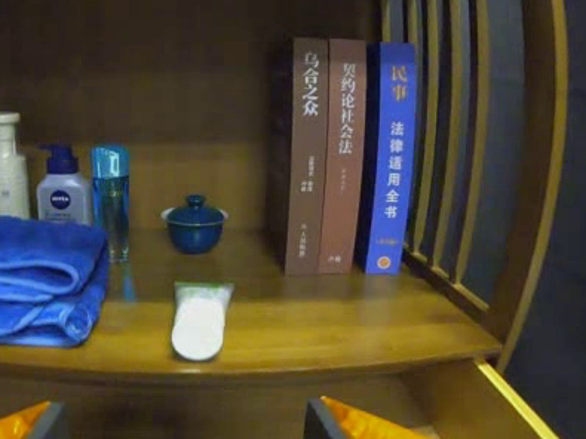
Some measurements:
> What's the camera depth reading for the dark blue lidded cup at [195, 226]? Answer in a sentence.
The dark blue lidded cup at [195, 226] is at a depth of 52.1 cm.
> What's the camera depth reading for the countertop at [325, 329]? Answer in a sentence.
The countertop at [325, 329] is at a depth of 38.8 cm.
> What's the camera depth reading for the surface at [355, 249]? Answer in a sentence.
The surface at [355, 249] is at a depth of 54.1 cm.
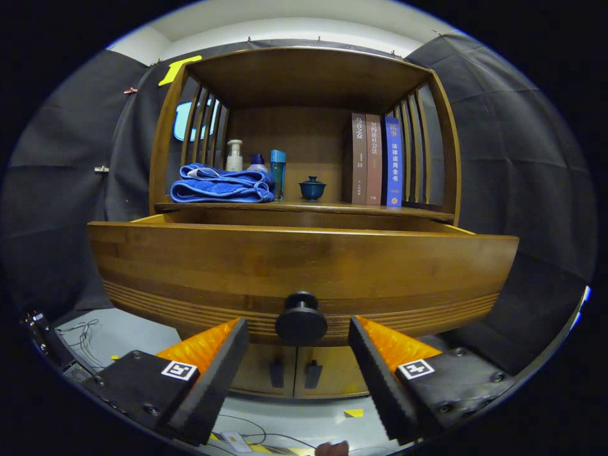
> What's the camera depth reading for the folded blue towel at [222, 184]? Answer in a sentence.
The folded blue towel at [222, 184] is at a depth of 31.9 cm.
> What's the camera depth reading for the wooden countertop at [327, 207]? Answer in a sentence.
The wooden countertop at [327, 207] is at a depth of 30.3 cm.
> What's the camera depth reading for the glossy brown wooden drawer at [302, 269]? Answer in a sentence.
The glossy brown wooden drawer at [302, 269] is at a depth of 16.3 cm.
